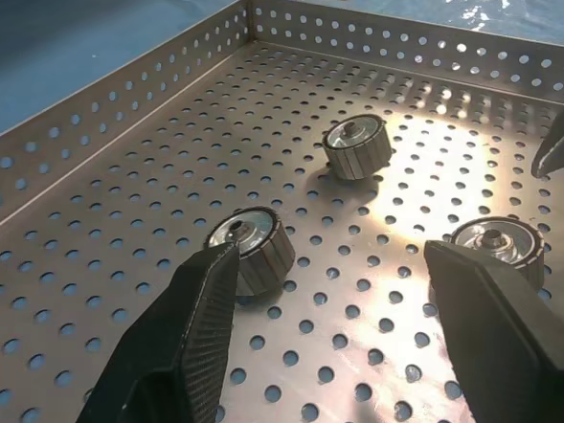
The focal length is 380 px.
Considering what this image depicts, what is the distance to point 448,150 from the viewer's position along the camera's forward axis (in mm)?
227

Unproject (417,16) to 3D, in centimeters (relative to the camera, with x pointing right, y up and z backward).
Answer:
(12.8, 18.6, -35.8)

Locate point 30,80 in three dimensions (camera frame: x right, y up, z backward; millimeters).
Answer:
(-196, 102, -297)

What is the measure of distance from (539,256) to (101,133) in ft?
0.787

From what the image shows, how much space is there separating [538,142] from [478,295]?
206mm

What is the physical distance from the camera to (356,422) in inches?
5.08

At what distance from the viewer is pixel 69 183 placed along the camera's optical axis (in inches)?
8.57

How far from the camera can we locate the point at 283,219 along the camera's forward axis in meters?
0.193

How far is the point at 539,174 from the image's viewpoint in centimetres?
13.0

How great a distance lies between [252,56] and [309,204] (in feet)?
0.567

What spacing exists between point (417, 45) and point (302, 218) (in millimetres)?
177

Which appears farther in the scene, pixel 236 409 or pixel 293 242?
pixel 293 242

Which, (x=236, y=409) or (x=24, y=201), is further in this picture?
(x=24, y=201)

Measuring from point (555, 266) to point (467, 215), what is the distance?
0.045 metres

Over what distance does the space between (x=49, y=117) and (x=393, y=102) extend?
0.212 m

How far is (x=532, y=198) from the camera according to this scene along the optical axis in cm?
19.8

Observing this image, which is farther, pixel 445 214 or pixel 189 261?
pixel 445 214

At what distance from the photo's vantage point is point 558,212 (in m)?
0.191

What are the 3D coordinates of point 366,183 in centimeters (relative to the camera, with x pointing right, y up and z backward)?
(4.7, 1.6, -21.0)

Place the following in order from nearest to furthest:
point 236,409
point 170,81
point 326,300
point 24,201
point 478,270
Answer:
point 478,270
point 236,409
point 326,300
point 24,201
point 170,81

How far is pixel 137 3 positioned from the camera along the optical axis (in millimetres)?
406

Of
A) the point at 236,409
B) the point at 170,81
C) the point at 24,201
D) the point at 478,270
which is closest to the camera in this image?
the point at 478,270

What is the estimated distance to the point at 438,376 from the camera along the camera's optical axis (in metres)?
0.139
